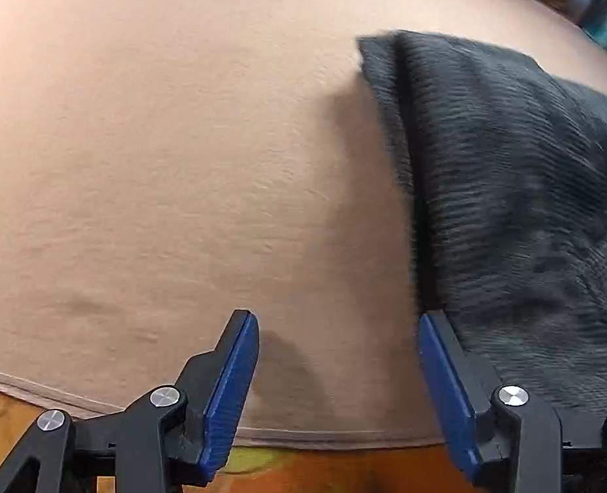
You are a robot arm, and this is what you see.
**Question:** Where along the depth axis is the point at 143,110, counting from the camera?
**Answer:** 165 mm.

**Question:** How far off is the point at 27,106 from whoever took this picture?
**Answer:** 153 mm.

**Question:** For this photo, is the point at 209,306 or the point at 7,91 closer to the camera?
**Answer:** The point at 209,306.

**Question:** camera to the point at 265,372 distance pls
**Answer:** 126 mm.

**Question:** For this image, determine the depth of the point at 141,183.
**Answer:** 148 mm.

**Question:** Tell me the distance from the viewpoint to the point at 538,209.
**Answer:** 135 mm.

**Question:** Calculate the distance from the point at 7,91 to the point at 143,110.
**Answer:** 85 mm.

